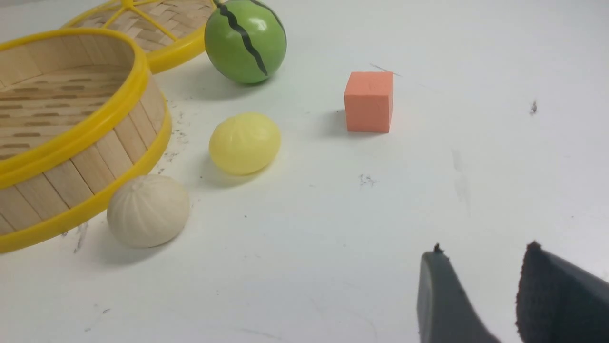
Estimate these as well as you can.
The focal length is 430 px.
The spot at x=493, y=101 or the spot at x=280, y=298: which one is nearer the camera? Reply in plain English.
Of the spot at x=493, y=101 and the spot at x=280, y=298, the shallower in depth is the spot at x=280, y=298.
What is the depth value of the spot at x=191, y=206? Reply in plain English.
From the viewpoint of this photo, the spot at x=191, y=206 is 312mm away.
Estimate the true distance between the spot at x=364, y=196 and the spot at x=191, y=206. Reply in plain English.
The spot at x=364, y=196 and the spot at x=191, y=206 are 125mm apart.
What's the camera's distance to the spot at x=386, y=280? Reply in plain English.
From the viewpoint of this photo, the spot at x=386, y=280 is 243mm away.
